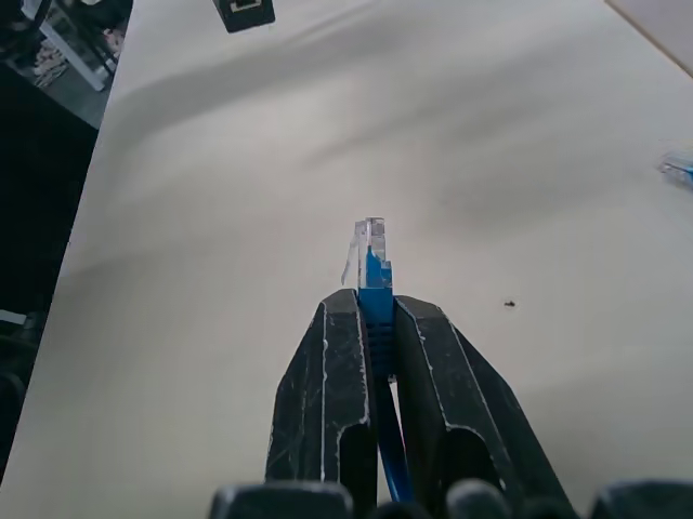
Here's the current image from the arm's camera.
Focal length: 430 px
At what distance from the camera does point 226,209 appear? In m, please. 0.253 meters
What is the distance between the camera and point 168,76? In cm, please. 37.2 centimeters
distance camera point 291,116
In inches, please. 11.1 inches
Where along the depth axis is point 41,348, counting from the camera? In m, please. 0.244 meters
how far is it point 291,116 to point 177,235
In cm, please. 10.7 centimeters
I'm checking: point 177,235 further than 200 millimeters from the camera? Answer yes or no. yes
